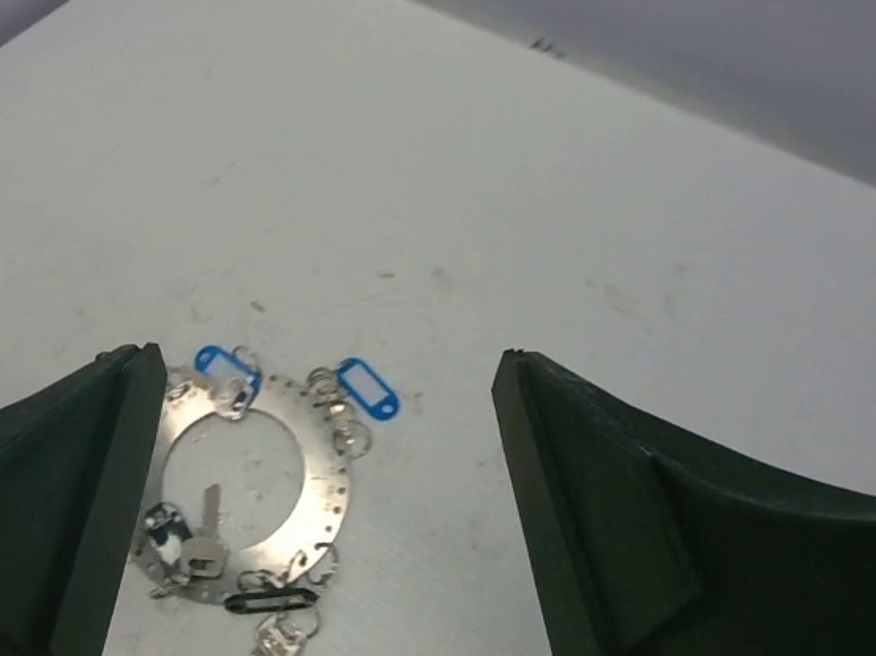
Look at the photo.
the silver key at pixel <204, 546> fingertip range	27.8 cm
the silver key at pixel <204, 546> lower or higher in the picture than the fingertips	lower
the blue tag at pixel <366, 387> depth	43.9 cm
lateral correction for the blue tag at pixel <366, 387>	2.0 cm right
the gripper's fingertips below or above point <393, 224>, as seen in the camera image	below
